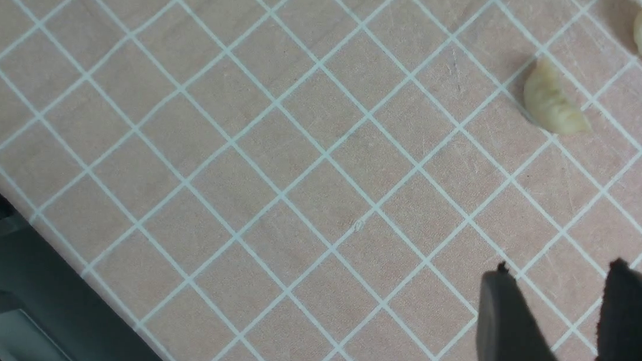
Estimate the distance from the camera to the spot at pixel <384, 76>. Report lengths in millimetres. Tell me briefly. Maybe 364 mm.
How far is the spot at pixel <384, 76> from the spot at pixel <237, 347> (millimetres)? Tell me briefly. Close to 204 mm.
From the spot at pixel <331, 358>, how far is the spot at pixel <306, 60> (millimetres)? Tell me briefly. Roughly 198 mm.
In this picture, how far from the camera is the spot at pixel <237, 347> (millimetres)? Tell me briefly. Roughly 345 mm.
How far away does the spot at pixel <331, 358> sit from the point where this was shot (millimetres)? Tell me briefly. Looks like 344 mm.
